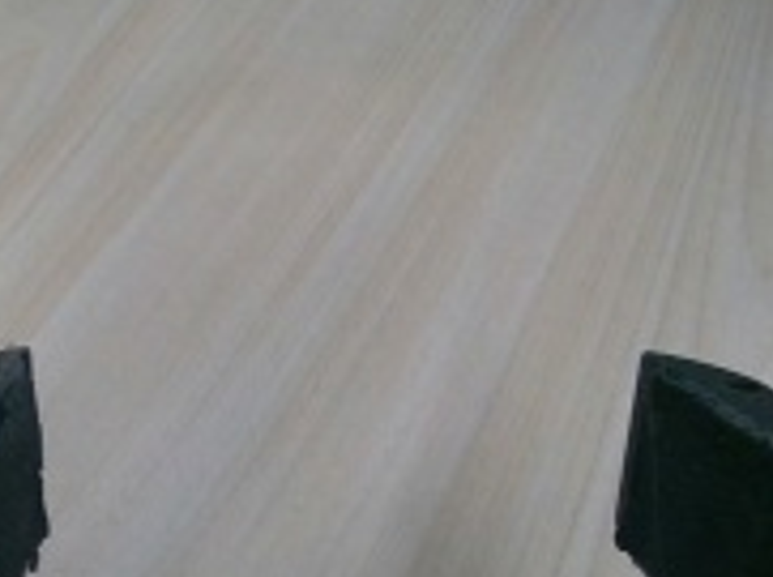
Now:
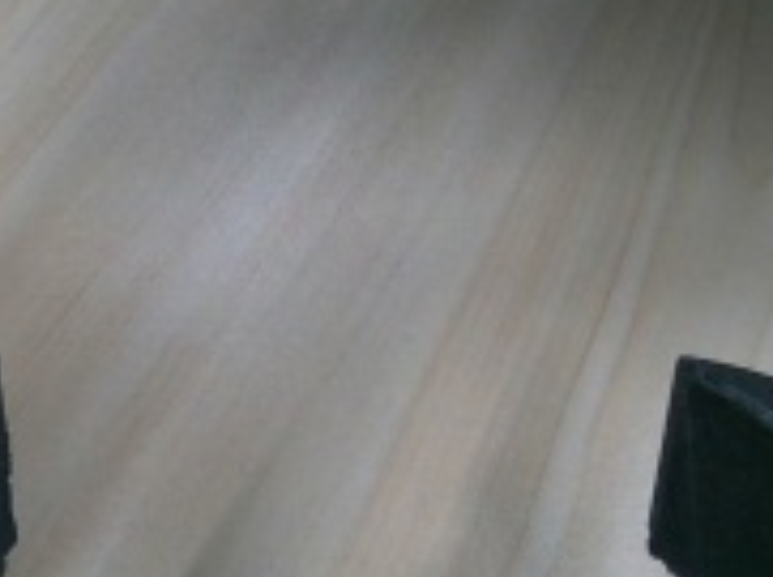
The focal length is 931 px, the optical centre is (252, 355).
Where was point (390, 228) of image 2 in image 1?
[355, 467]
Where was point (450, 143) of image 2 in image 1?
[417, 373]
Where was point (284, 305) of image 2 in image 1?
[246, 551]
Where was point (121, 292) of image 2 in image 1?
[84, 533]
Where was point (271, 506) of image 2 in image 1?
out of view
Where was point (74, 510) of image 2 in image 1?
out of view
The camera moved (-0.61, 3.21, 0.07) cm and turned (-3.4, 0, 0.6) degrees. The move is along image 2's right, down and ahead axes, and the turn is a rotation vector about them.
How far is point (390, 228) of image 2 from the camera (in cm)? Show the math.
Match in image 1: (355, 467)
Lens distortion: small
Without the rotation = (355, 467) rotated by (3.4, 0, -0.6) degrees = (355, 410)
Disparity in y = 410 - 228 = 182 px
Pixels from centre = 410 - 355 = 55 px
Depth = (focal length * move down - pixels from centre * move ahead) / disparity = (931 * 3.21 - 55 * 0.07) / 182 = (2988.51 - 3.85) / 182 = 2984.66 / 182 = 16.4 cm
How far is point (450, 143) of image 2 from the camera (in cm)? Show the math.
Match in image 1: (417, 373)
Lens distortion: small
Without the rotation = (417, 373) rotated by (3.4, 0, -0.6) degrees = (417, 316)
Disparity in y = 316 - 143 = 173 px
Pixels from centre = 316 - 355 = -39 px
Depth = (focal length * move down - pixels from centre * move ahead) / disparity = (931 * 3.21 - (-39) * 0.07) / 173 = (2988.51 - (-2.73)) / 173 = 2991.24 / 173 = 17.3 cm
